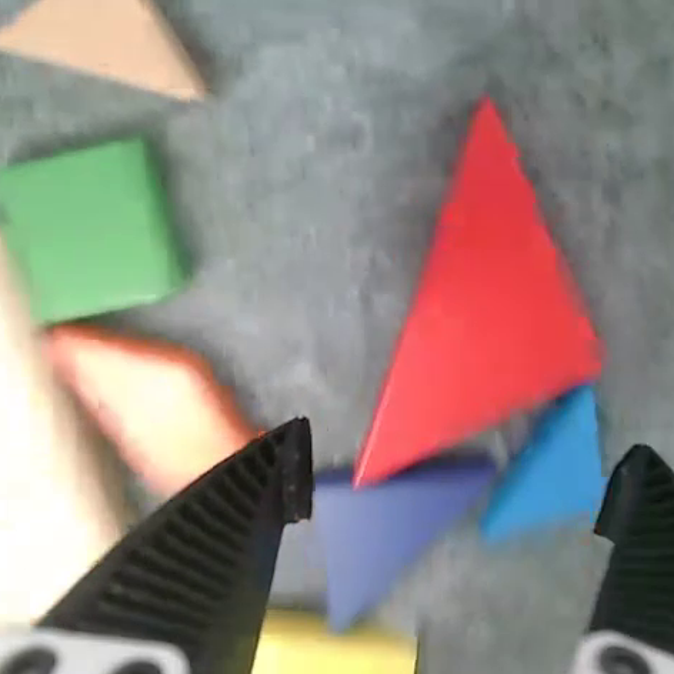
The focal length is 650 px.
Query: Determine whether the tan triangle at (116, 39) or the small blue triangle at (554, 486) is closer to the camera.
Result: tan triangle
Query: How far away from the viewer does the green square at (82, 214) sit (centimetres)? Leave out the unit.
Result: 14.1
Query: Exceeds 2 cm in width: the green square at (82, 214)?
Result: yes
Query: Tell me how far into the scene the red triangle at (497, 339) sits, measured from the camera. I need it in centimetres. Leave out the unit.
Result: 15.3
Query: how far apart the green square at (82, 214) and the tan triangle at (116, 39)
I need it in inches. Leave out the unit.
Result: 1.4
